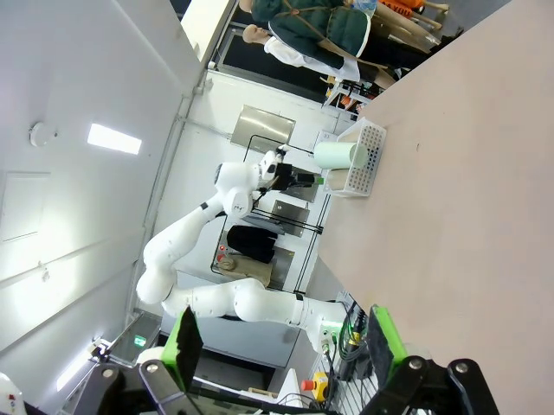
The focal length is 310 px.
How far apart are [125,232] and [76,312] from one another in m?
1.086

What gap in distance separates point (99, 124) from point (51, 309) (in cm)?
152.7

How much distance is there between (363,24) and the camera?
1700 mm

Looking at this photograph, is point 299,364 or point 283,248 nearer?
point 299,364

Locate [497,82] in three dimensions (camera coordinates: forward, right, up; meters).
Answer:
(0.355, 0.318, 0.198)

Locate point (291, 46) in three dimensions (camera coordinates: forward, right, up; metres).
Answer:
(1.885, 0.065, 1.141)

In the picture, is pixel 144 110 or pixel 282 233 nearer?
pixel 144 110

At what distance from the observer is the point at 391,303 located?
1.699 feet

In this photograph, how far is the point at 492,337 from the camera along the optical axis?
0.267 m

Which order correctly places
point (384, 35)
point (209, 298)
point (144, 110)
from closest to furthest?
point (209, 298) < point (384, 35) < point (144, 110)

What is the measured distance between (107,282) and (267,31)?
2989mm

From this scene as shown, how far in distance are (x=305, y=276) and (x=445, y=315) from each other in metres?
4.047

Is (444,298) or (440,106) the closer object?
(444,298)

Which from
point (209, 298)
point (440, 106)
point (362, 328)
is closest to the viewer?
point (440, 106)

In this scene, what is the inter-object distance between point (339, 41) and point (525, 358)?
203.9cm

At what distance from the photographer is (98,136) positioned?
7.058ft

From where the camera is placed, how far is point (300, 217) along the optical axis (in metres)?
4.296

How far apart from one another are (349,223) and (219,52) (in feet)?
13.842

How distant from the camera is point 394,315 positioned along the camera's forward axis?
49.6 centimetres

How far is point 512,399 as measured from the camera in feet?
0.662

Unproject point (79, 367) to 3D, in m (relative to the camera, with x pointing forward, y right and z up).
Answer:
(2.530, -2.114, -1.577)

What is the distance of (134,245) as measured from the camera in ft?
11.848

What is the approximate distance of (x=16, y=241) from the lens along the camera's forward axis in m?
1.449
